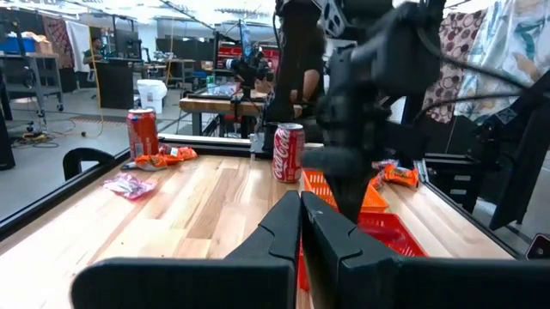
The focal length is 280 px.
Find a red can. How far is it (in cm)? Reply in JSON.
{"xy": [289, 141], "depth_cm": 58.5}
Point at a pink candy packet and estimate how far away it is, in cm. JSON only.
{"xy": [125, 184], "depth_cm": 54.8}
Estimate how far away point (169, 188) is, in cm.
55.7
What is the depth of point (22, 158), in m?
2.877
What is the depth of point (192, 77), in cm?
550.5
